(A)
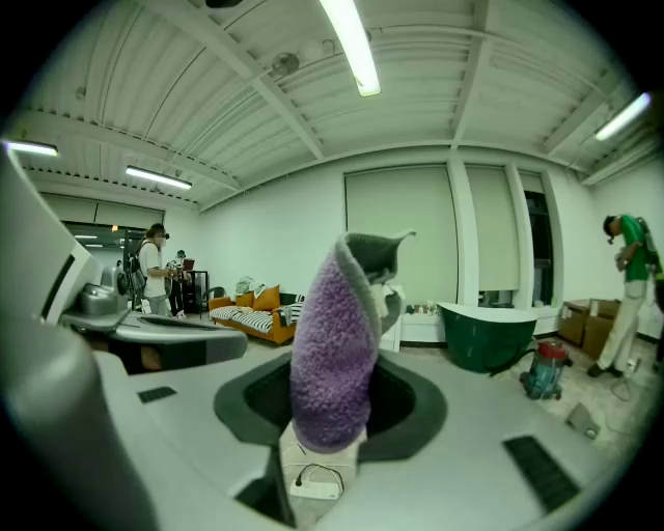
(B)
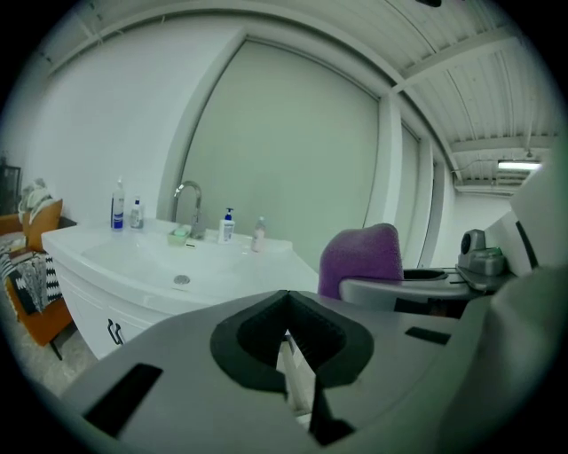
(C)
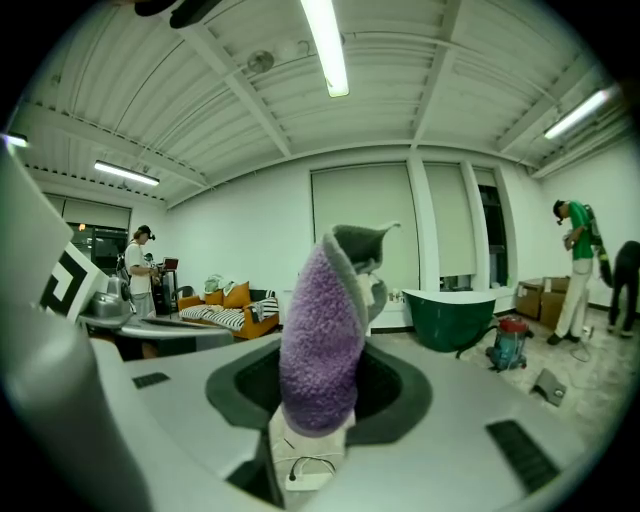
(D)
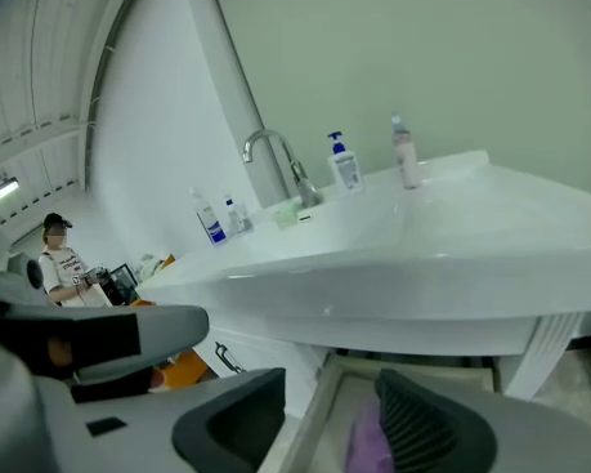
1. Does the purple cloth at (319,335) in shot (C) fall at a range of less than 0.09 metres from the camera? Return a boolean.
true
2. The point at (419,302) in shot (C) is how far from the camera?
The camera's distance to the point at (419,302) in shot (C) comes out to 1.37 metres.
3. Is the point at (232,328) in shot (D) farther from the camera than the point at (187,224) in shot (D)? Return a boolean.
false
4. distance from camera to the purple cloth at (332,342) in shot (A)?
The purple cloth at (332,342) in shot (A) lies at roughly 0.06 metres from the camera.
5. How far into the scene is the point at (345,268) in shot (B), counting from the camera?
Relative to the camera, the point at (345,268) in shot (B) sits at a depth of 0.11 metres.
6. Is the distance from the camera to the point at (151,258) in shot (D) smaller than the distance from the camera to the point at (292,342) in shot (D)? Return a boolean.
false
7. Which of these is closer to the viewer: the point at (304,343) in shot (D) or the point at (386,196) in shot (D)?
Of the two, the point at (304,343) in shot (D) and the point at (386,196) in shot (D), the one nearest the camera is the point at (304,343) in shot (D).
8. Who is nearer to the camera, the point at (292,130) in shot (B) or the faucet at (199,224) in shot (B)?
Checking the point at (292,130) in shot (B) against the faucet at (199,224) in shot (B), the one with less depth is the faucet at (199,224) in shot (B).
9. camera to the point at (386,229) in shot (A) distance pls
The estimated depth of the point at (386,229) in shot (A) from the camera is 2.09 metres.
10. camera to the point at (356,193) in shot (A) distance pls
The depth of the point at (356,193) in shot (A) is 2.22 metres.
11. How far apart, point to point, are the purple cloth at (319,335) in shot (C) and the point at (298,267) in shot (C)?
Straight-line distance, the purple cloth at (319,335) in shot (C) to the point at (298,267) in shot (C): 2.11 metres.
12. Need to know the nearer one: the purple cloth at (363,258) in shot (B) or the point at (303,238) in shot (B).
Out of the purple cloth at (363,258) in shot (B) and the point at (303,238) in shot (B), closest to the camera is the purple cloth at (363,258) in shot (B).
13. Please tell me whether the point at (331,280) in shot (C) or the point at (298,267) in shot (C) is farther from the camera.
Checking the point at (331,280) in shot (C) against the point at (298,267) in shot (C), the farther from the camera turns out to be the point at (298,267) in shot (C).
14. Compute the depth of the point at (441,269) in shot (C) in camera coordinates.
Seen from the camera, the point at (441,269) in shot (C) lies at a depth of 1.87 metres.
